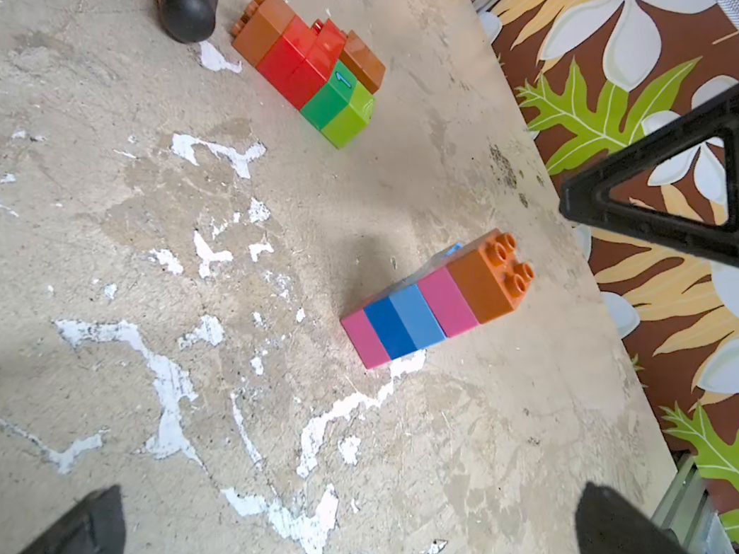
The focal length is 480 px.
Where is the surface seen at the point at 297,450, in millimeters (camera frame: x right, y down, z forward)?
(-34, 75, 226)

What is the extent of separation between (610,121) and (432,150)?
406 mm

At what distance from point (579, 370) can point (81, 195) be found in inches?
18.37

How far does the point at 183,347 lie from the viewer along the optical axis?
20.3 cm

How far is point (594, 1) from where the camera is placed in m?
0.71

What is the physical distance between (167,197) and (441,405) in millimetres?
204

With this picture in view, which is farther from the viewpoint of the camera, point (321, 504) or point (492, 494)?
point (492, 494)

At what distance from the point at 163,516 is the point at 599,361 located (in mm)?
504

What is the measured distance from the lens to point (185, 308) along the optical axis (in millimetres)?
210

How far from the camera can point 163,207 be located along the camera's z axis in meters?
0.22

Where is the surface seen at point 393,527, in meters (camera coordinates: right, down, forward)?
(0.012, 0.119, 0.252)

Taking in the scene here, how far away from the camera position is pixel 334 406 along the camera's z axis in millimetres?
252

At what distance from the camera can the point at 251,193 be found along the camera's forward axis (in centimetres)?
26.2

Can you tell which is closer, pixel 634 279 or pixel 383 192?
pixel 383 192

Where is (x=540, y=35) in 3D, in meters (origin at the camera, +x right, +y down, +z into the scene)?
(0.281, -0.374, 0.772)

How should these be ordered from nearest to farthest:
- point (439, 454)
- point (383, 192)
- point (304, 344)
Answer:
point (304, 344), point (439, 454), point (383, 192)

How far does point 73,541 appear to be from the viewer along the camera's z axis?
0.08m

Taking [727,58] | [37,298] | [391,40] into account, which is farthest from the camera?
[727,58]

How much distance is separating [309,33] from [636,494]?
0.49 m

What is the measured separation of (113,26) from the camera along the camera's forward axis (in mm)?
235

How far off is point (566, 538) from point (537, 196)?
1.256 feet

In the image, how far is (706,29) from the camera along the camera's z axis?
624 mm

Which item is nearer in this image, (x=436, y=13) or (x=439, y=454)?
(x=439, y=454)
